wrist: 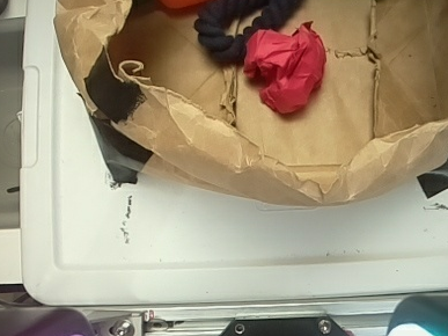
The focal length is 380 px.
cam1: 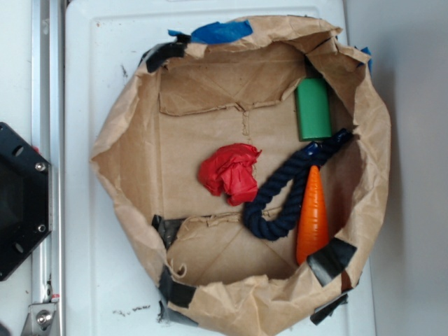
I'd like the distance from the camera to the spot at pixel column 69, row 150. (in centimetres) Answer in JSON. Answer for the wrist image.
{"value_cm": 29.5}

